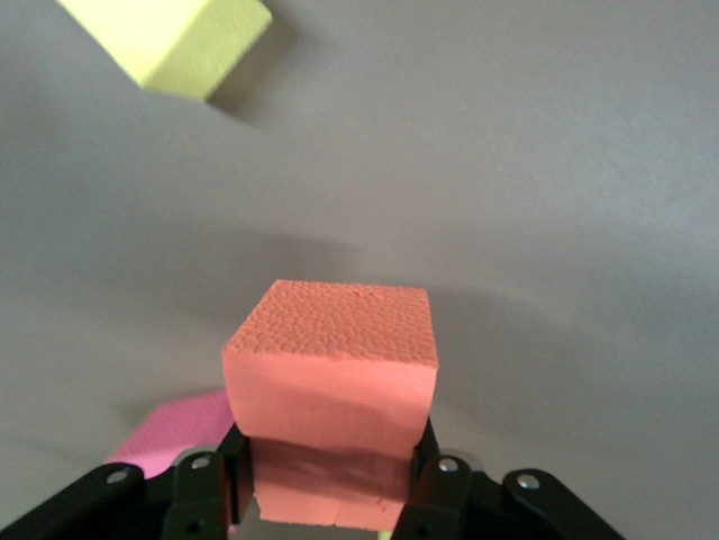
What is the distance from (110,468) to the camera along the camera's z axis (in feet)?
0.354

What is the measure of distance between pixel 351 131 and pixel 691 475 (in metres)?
0.300

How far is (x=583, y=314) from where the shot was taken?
0.829ft

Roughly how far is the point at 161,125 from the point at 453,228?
177 millimetres

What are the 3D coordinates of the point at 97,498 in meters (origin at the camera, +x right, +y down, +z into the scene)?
(-0.061, 0.051, 0.098)

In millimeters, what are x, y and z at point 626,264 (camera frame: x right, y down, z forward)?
(147, -6, 242)

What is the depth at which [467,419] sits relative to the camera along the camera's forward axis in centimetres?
28.0

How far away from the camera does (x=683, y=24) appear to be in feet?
0.681

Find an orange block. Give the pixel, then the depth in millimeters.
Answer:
(331,394), 116 millimeters

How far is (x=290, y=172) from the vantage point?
0.247 m

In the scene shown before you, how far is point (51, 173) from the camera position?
262 millimetres

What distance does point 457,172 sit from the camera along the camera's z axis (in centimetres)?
23.8

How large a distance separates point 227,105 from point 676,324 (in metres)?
0.284

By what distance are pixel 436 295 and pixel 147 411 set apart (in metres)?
0.218

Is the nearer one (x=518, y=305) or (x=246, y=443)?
(x=246, y=443)

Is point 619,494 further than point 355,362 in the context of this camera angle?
Yes

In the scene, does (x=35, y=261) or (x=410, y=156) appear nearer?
(x=410, y=156)

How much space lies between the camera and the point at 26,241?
277 mm
